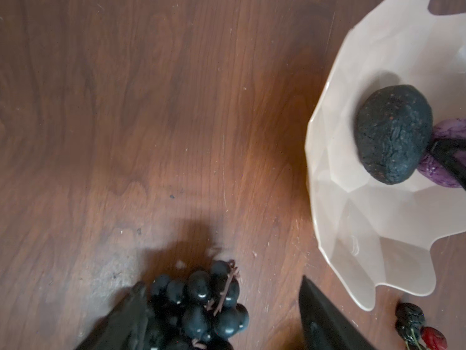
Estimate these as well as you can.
<question>What is the projected distance from the fingertips to the grapes at (205, 306) along the approach direction?
[A] 11 mm
[B] 24 mm
[C] 52 mm</question>
<answer>B</answer>
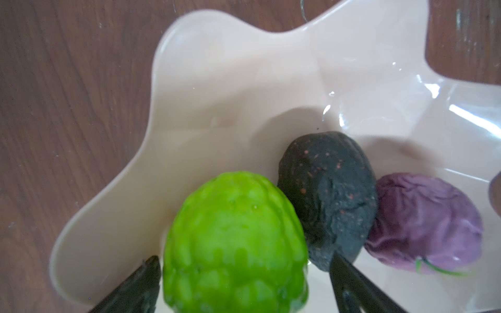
<question>What is the projected distance from the fingertips to the purple round fruit at (425, 227) along the approach direction? (Unit: mm)</question>
<answer>11 mm</answer>
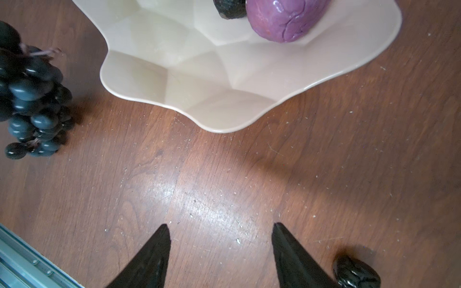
<question>What is the projected distance from the fingertips to the fruit bowl at (199, 74) along the approach direction?
[A] 36 mm
[B] 190 mm
[C] 109 mm
[D] 63 mm</question>
<answer>C</answer>
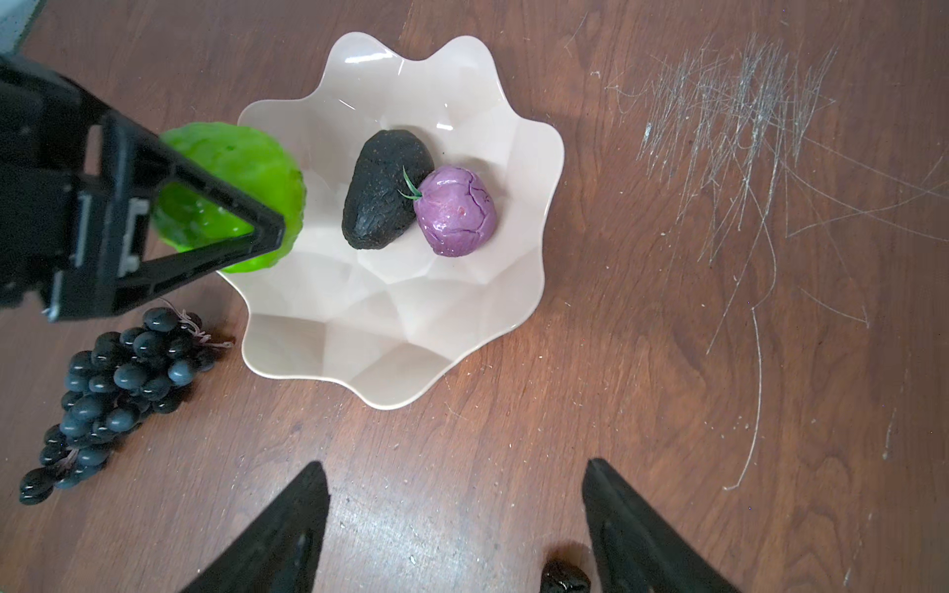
<question>What is the projected distance from the fingertips to the peach-cream fruit bowl at (410, 334) along the approach direction?
[A] 71 mm
[B] 280 mm
[C] 141 mm
[D] 36 mm</question>
<answer>C</answer>
